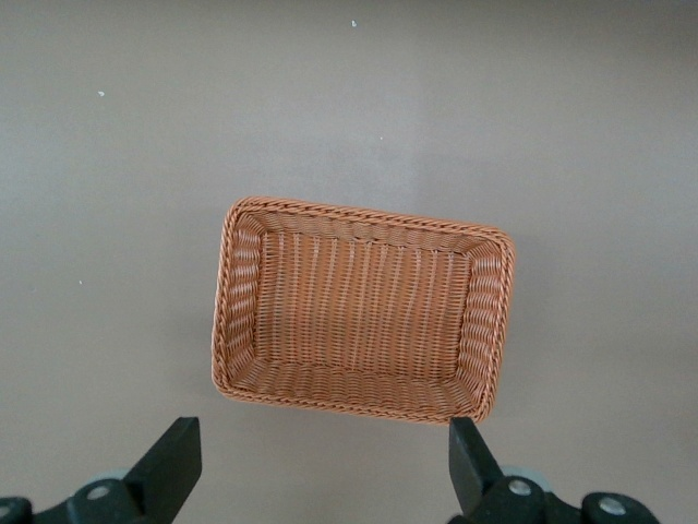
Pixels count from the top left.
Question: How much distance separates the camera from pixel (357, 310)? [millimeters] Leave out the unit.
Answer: 557

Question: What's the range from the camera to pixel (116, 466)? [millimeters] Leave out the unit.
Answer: 578

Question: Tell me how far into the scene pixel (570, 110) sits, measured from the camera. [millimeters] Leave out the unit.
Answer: 545

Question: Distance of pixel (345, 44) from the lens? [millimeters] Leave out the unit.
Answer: 537

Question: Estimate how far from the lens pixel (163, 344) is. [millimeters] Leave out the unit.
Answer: 565

